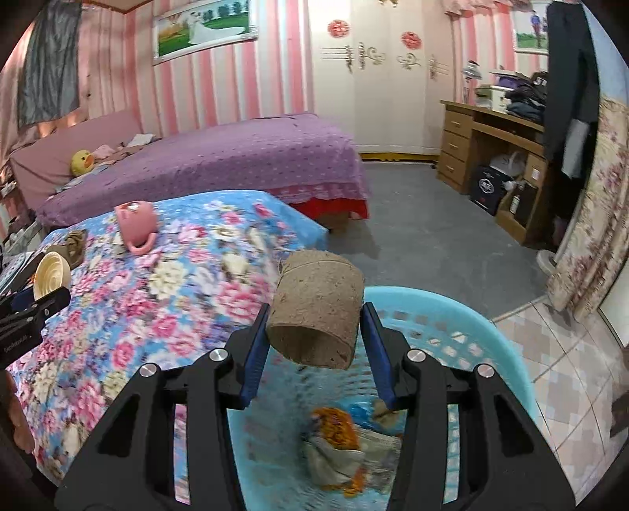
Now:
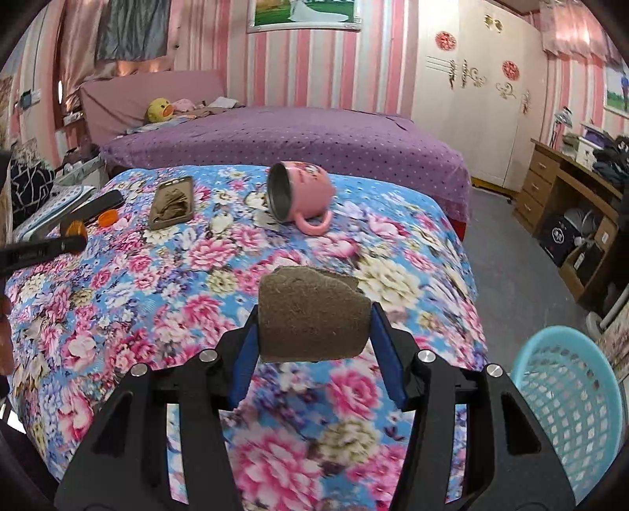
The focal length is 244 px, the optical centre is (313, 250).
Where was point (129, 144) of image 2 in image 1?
[58, 203]
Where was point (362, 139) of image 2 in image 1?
[244, 149]
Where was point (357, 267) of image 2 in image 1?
[153, 272]
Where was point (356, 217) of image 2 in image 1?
[173, 232]
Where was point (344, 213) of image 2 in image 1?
[167, 230]
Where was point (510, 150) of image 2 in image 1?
[424, 117]
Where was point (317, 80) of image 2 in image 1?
[223, 97]
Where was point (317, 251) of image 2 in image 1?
[137, 266]
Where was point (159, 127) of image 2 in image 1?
[83, 179]
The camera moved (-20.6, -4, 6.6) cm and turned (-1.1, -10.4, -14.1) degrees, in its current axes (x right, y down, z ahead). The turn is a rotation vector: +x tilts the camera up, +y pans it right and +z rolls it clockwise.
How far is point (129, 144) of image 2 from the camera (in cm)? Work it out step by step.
Same point in image 1: (58, 203)
Lens distortion: too large to triangulate
Depth ≈ 102.9 cm
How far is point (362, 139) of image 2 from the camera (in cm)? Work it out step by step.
Same point in image 1: (244, 149)
Lens distortion: too large to triangulate
Depth ≈ 89.4 cm
